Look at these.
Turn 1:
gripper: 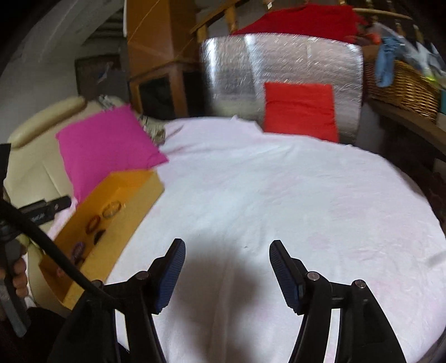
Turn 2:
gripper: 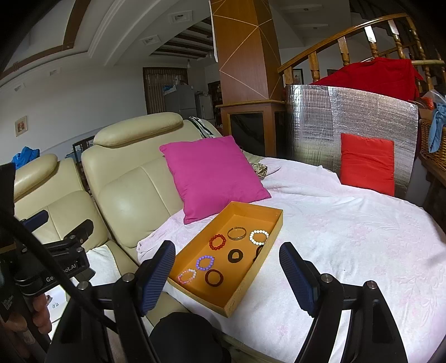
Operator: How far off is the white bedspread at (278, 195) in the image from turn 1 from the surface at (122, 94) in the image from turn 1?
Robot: about 474.4 cm
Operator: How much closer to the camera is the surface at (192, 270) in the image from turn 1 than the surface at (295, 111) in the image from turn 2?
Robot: 82.1 cm
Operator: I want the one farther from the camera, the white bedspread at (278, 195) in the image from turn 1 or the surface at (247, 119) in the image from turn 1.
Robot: the surface at (247, 119) in the image from turn 1
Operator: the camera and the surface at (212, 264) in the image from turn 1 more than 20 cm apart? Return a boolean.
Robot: true
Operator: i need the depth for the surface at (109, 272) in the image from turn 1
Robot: about 24.7 cm
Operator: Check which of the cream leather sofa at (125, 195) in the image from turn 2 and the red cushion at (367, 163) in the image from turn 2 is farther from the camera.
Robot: the red cushion
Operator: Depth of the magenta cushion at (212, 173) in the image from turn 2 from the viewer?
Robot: about 69.5 cm
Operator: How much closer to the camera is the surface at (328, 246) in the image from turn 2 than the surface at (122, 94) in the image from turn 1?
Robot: 274.9 cm
